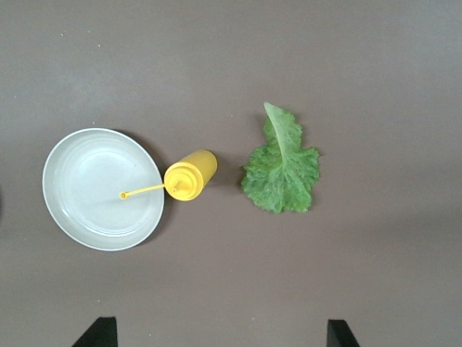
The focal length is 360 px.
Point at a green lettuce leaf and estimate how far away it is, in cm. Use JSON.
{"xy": [280, 177], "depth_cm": 54.2}
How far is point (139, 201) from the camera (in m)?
0.582
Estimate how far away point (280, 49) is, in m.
0.514
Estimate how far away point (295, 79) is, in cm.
52.3
